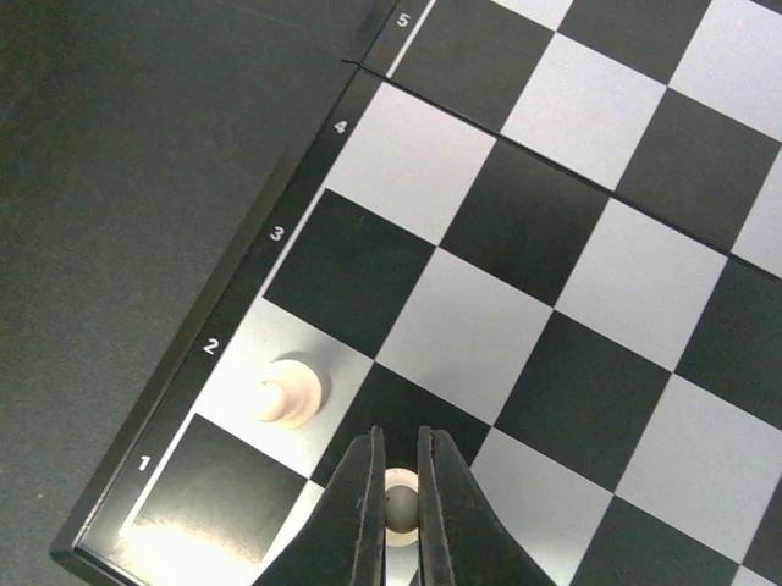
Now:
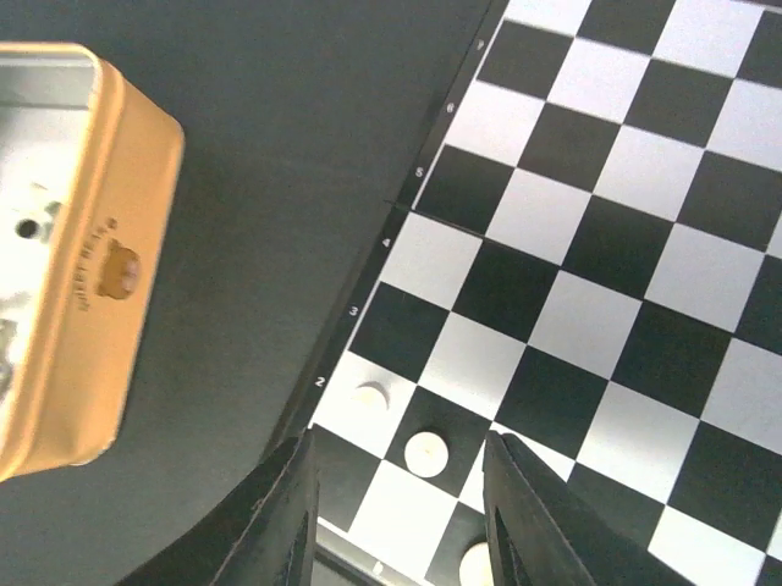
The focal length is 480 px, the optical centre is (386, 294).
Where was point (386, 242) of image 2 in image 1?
[341, 126]
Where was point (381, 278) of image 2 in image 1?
[328, 185]
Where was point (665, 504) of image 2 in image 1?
[741, 566]
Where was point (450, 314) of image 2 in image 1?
[436, 251]
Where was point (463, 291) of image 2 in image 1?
[460, 216]
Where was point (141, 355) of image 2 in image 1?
out of view
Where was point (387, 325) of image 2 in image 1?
[332, 261]
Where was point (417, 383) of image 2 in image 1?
[374, 360]
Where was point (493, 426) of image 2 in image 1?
[491, 435]
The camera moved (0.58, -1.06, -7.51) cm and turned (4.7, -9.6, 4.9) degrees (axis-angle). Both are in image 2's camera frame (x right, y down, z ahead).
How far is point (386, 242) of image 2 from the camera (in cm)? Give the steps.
Match in image 1: (341, 126)
Lens distortion: small
Corrected for the turn = (341, 126) rotated by (-4.7, 9.6, -4.9) degrees = (410, 171)
Parallax in y = 171 − 242 = -71 px
Pixels from centre = 171 − 294 = -123 px
Depth = (focal length × move down − pixels from centre × move ahead) / parallax = (480 × (-1.06) − (-123) × (-7.51)) / (-71) = (-508.8 − 923.73) / (-71) = -1432.53 / (-71) = 20.2 cm
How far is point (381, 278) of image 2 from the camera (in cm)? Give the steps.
Match in image 1: (328, 185)
Lens distortion: small
Corrected for the turn = (328, 185) rotated by (-4.7, 9.6, -4.9) degrees = (402, 228)
Parallax in y = 228 − 278 = -50 px
Pixels from centre = 228 − 294 = -66 px
Depth = (focal length × move down − pixels from centre × move ahead) / parallax = (480 × (-1.06) − (-66) × (-7.51)) / (-50) = (-508.8 − 495.66) / (-50) = -1004.46 / (-50) = 20.1 cm
